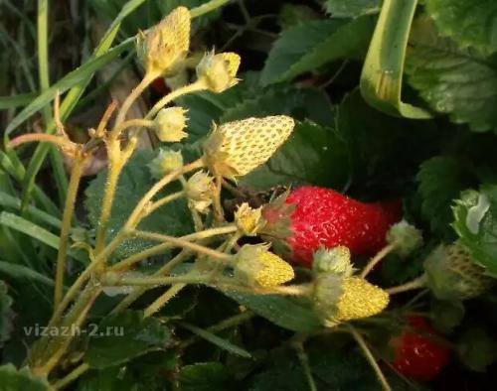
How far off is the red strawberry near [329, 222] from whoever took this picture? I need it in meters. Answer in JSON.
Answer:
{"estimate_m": 0.261}
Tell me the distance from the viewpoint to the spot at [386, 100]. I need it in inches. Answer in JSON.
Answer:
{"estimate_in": 10.3}
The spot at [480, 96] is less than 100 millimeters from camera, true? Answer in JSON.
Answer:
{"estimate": false}
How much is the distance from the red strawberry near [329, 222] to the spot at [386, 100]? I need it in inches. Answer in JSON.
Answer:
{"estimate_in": 1.0}
